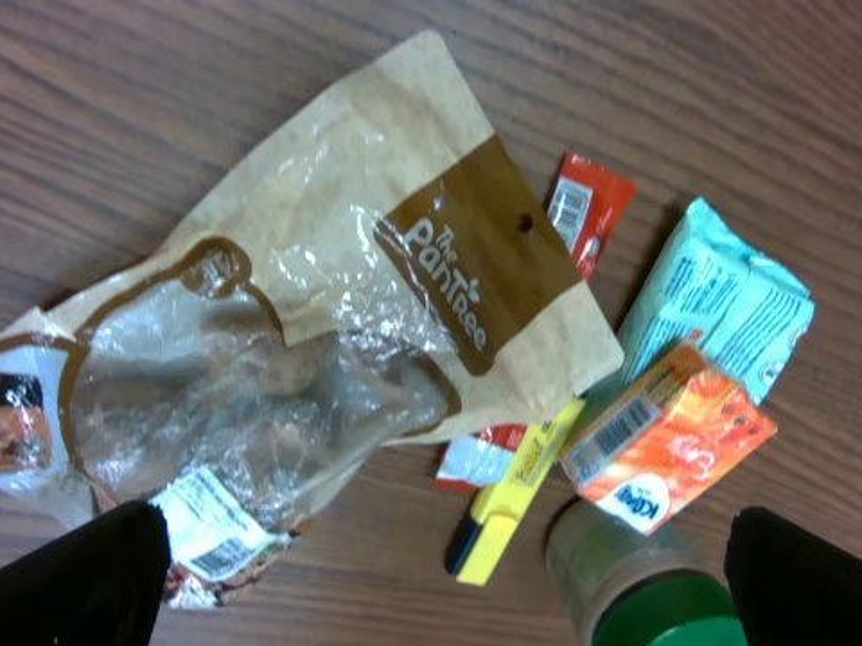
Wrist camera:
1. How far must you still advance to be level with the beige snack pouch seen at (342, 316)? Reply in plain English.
Looks like 11.9 cm.
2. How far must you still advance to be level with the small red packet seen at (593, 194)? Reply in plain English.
Looks like 16.1 cm.
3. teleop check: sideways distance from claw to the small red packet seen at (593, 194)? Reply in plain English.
Roughly 5.6 cm to the right.
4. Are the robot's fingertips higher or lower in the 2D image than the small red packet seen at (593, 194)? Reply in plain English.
The robot's fingertips are lower in the 2D image.
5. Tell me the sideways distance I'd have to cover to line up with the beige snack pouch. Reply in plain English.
For the beige snack pouch: 4.0 cm to the left.
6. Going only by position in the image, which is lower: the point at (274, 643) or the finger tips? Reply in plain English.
In the image, the point at (274, 643) appears lower than the finger tips.
